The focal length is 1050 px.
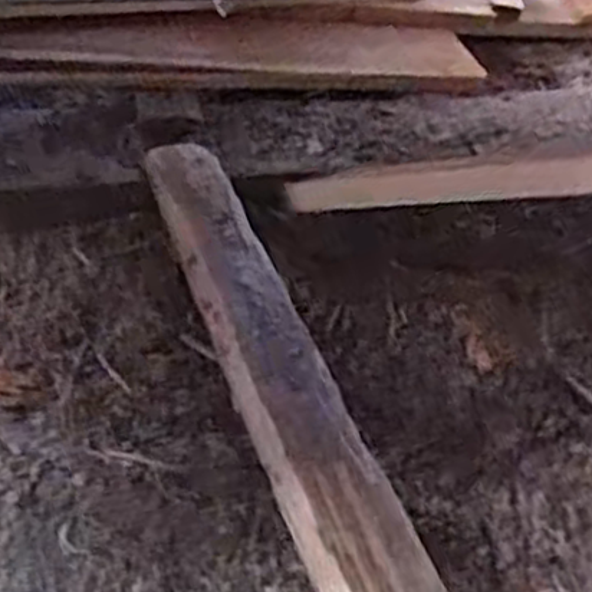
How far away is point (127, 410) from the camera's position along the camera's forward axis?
0.59 m

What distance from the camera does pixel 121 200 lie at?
2.128 feet

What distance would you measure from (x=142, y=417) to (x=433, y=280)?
221 millimetres

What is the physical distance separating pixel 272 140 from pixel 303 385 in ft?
0.65

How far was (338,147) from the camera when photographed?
0.70m

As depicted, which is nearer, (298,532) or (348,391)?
(298,532)

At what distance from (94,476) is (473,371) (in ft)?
0.80

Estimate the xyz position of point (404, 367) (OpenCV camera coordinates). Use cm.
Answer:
(6.7, 4.4, 65.8)

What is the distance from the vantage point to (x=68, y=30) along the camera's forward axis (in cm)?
63.8

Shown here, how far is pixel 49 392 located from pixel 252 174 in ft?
0.63

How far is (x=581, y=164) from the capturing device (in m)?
0.45

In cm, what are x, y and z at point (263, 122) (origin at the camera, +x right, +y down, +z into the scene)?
(-2.2, -11.5, 69.2)

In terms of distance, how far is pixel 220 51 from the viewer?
69.1 cm

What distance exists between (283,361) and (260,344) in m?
0.01

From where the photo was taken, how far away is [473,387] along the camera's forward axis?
650 mm

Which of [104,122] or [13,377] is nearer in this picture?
[13,377]

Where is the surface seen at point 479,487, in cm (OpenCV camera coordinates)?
(10.1, 10.6, 59.3)

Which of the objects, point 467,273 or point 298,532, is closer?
point 298,532

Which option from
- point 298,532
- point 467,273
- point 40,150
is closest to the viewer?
point 298,532

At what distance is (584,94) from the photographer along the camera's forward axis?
0.77 meters

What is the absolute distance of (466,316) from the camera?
0.68 meters

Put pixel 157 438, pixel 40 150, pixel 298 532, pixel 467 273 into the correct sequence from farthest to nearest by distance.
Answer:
pixel 467 273 > pixel 40 150 > pixel 157 438 > pixel 298 532

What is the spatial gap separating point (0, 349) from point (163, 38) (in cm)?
22.9
